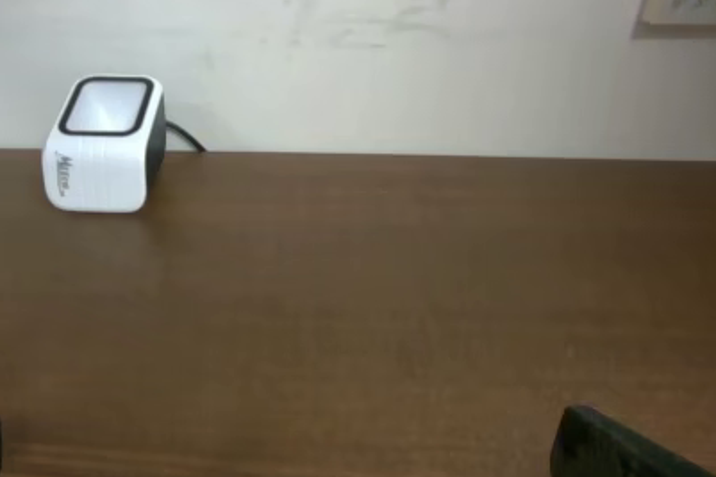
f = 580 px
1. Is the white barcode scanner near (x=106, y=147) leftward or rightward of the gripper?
left
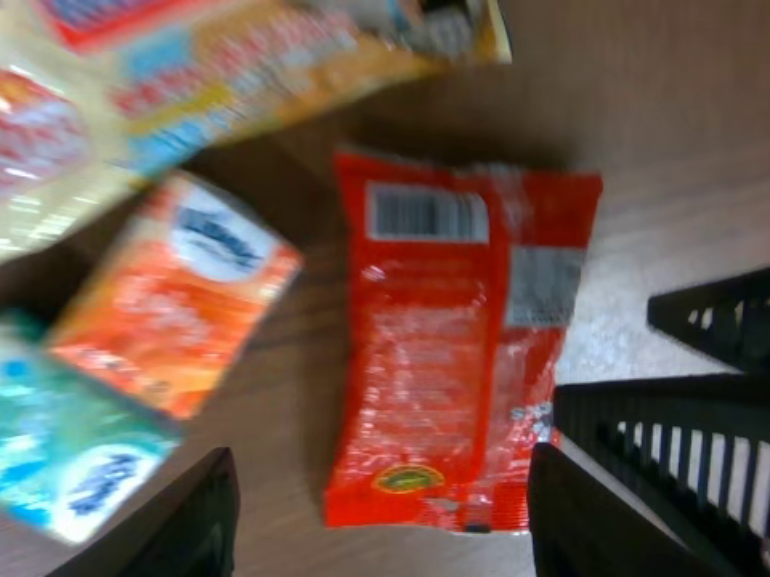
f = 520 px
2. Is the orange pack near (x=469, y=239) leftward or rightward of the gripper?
right
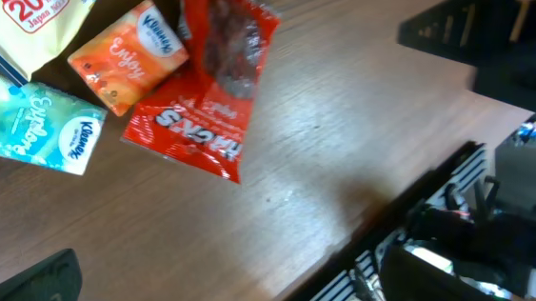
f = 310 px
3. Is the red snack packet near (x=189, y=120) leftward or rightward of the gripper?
left
